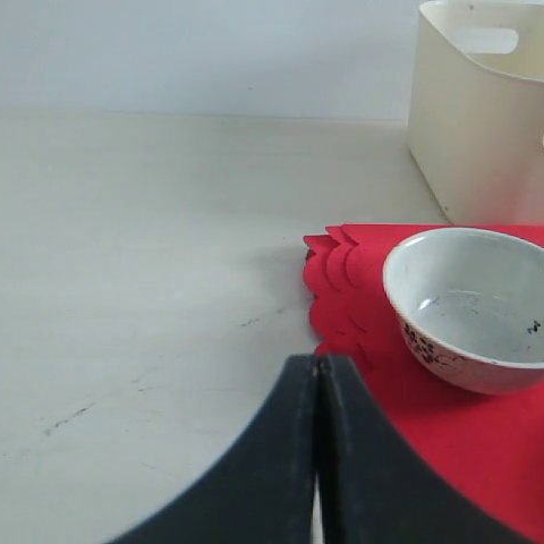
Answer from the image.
**Question:** If the gripper moves 10 centimetres in the direction it points, is it still short of the bowl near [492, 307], or not?
**Answer:** yes

**Question:** In this picture, the bowl is left of the gripper or right? Reply in plain English.
**Answer:** That's right.

